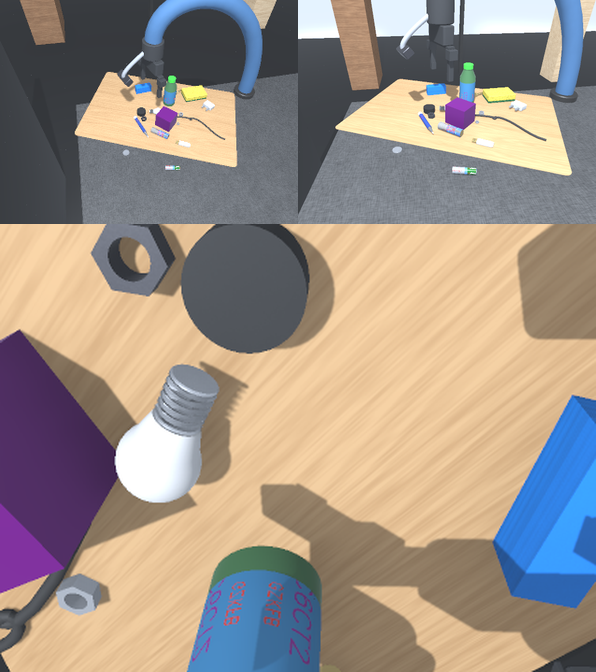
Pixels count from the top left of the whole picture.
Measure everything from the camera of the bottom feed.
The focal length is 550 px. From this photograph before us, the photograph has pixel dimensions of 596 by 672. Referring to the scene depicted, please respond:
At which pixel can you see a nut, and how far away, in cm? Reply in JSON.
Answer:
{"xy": [116, 264], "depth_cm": 17.2}

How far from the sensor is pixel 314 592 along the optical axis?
0.23 meters

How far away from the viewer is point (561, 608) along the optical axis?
9.51 inches

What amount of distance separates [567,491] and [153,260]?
14.8cm

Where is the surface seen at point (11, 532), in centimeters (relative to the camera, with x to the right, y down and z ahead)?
(-8.2, 2.4, 15.9)

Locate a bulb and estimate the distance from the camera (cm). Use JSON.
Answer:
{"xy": [168, 439], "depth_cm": 18.0}

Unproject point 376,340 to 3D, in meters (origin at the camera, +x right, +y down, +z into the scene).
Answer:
(0.026, -0.035, 0.184)

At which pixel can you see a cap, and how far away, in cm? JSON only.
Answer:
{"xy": [245, 283], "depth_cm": 16.0}

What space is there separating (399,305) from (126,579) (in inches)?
6.57

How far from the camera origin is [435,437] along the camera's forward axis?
201 mm

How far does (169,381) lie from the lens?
0.18 metres

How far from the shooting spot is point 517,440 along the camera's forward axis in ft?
0.66

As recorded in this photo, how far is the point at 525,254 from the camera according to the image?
168 millimetres

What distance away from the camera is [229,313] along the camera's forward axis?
0.17 m

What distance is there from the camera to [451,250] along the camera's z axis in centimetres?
16.9
